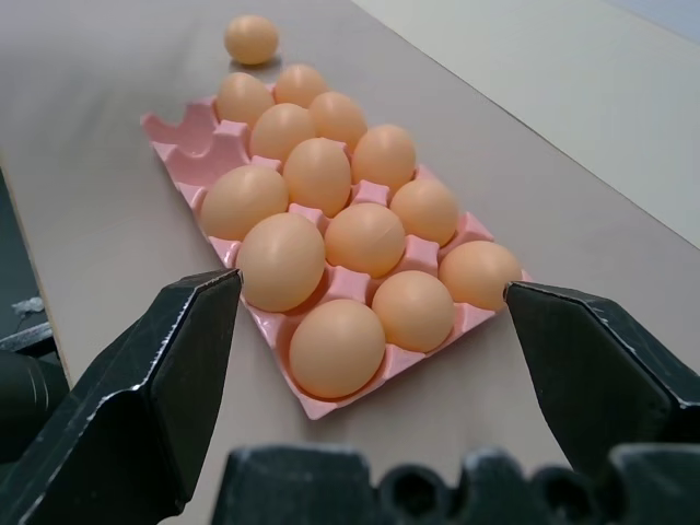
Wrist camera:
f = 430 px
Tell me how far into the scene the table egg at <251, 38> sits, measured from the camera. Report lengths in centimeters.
38.2 cm.
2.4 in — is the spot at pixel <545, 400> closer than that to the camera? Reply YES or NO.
NO.
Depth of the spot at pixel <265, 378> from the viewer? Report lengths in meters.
0.201 m.
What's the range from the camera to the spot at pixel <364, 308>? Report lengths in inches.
7.4 in.
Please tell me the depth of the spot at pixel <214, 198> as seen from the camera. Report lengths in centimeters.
22.3 cm.
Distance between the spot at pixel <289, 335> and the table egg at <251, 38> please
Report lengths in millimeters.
302 mm.
